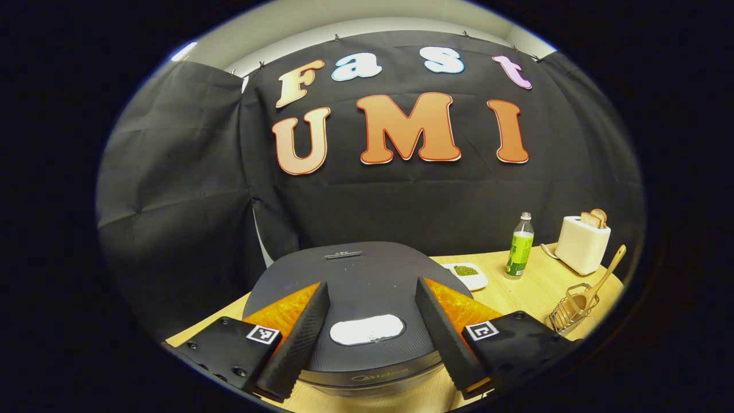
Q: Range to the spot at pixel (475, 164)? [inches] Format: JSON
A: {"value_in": 20.5}
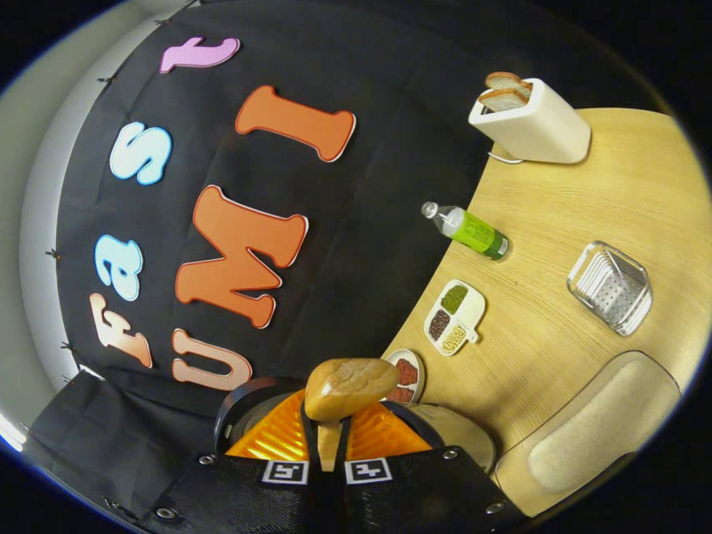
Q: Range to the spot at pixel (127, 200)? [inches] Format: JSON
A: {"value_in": 20.7}
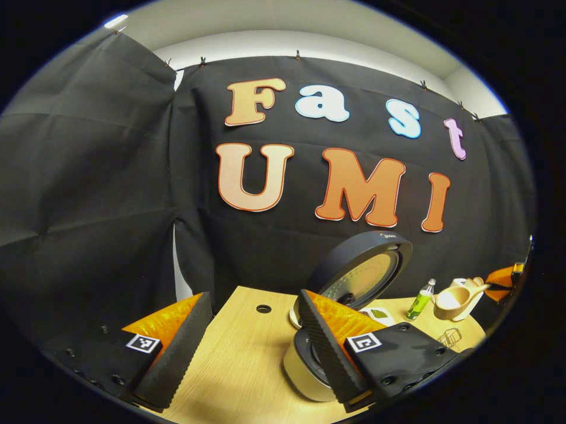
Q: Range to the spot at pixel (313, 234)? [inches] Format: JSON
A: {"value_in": 29.0}
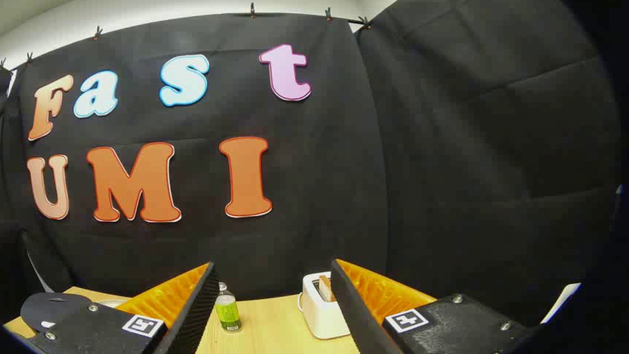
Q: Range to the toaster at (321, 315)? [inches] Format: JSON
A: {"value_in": 18.3}
